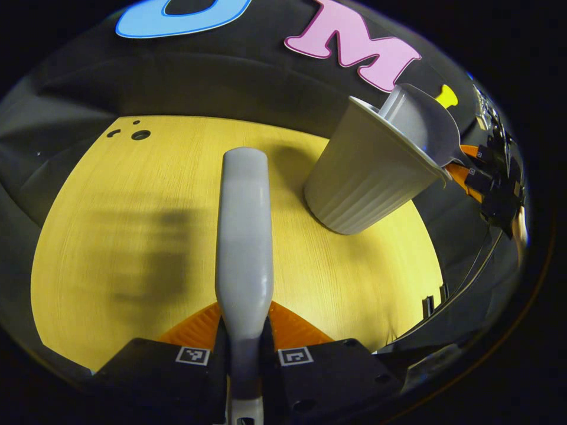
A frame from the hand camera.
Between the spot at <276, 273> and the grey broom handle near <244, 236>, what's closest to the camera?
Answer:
The grey broom handle near <244, 236>.
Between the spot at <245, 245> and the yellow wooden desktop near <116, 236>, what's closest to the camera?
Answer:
The spot at <245, 245>.
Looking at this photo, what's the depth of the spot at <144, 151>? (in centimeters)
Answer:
~33.8 centimeters.
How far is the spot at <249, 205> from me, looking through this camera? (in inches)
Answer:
~4.6 inches.
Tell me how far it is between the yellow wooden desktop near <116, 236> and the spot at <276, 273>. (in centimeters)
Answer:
~27.8 centimeters.
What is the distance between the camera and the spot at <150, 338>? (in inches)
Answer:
~6.0 inches.
